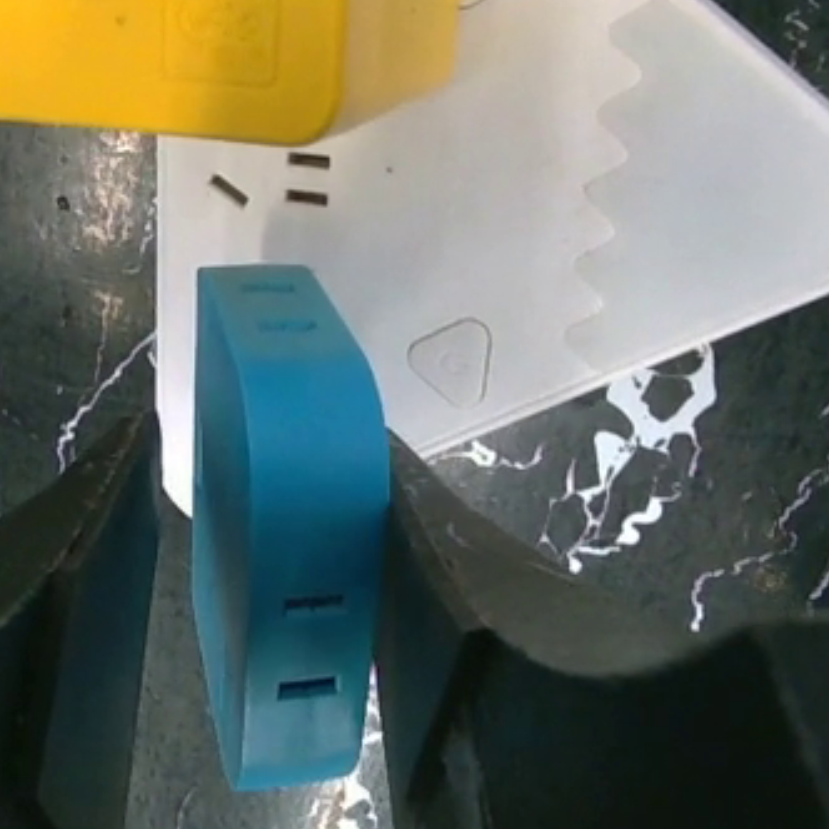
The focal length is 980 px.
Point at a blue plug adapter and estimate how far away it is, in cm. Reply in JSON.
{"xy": [295, 458], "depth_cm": 11.0}
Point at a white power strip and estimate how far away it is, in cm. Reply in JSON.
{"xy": [622, 188], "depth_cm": 14.5}
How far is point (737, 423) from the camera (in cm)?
20.3
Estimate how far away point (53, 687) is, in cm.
7.6
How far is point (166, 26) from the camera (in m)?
0.101
